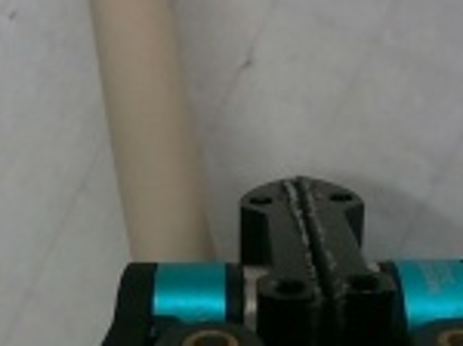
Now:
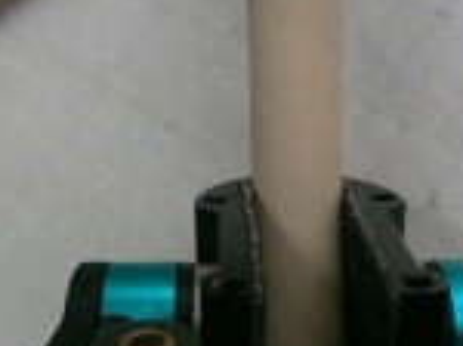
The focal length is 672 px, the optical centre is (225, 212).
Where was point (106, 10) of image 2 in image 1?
out of view
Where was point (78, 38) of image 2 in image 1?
out of view
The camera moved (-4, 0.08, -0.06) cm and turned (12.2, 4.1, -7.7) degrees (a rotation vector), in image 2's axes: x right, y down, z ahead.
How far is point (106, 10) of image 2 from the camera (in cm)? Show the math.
Same point in image 1: out of view, so can't triangulate
Estimated depth ≈ 16.3 cm
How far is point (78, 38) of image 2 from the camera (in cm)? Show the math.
Same point in image 1: out of view, so can't triangulate
Estimated depth ≈ 16.3 cm
